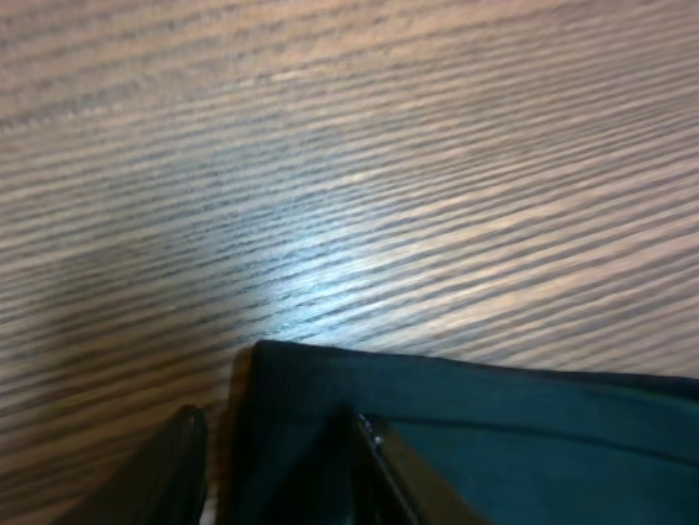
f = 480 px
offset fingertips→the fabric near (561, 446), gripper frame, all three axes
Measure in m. The move is 0.072 m right, 0.022 m down and 0.016 m forward.
